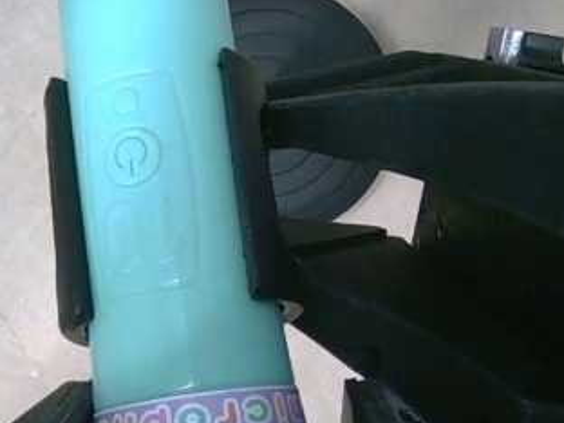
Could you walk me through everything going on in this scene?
A black two-fingered gripper is holding a smooth cylindrical object with a raised power symbol on its side and a band of lettering near its lower end. Behind it, a round dark piece with concentric ridges rests on a pale, lightly marked surface. A bit of shiny metallic hardware is also visible near the upper right corner.

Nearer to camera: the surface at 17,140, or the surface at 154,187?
The surface at 154,187

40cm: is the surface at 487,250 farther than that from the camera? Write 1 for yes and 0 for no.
0

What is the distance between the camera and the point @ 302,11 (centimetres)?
Approx. 34.6cm

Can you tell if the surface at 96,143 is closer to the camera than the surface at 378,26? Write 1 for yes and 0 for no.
1

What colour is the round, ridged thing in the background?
It is dark grey, close to black.

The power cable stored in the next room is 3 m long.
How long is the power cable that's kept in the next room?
3 m long.

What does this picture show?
It shows a close-up of a black robotic gripper grasping a pale turquoise cylinder above a light-coloured surface.

